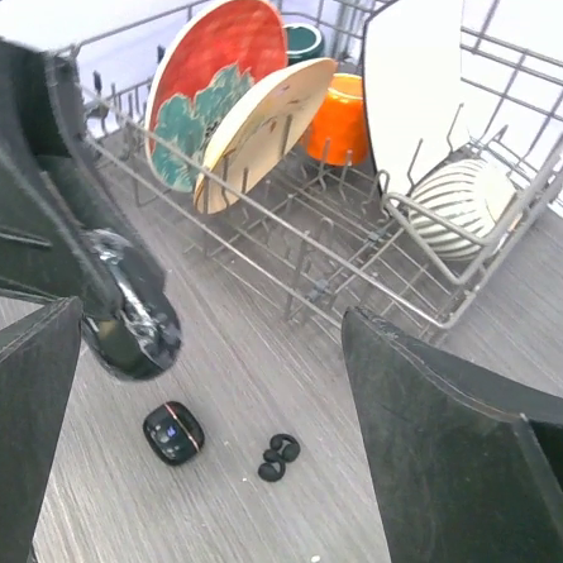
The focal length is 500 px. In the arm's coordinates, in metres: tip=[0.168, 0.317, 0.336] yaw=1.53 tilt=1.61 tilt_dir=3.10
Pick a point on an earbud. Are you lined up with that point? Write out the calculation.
Earbud: pixel (282, 443)
Going straight down, the gripper lands at: (209, 553)
Gap right in the picture ~ 0.063 m
Gap up in the picture ~ 0.086 m
Picture right, in the arm's axes = (cos(yaw), sin(yaw)) = (cos(1.53), sin(1.53)) = (0.041, 0.999)
Picture up, in the arm's axes = (-sin(yaw), cos(yaw)) = (-0.999, 0.041)
Move = gap right * picture right + gap up * picture up = 0.063 * (0.041, 0.999) + 0.086 * (-0.999, 0.041) = (-0.083, 0.066) m
New position = tip + move = (0.168, 0.317) + (-0.083, 0.066) = (0.085, 0.383) m
Distance to move = sqrt((-0.083)**2 + 0.066**2) = 0.106 m
Lined up (within 0.02 m)? 0.106 >= 0.02, so no
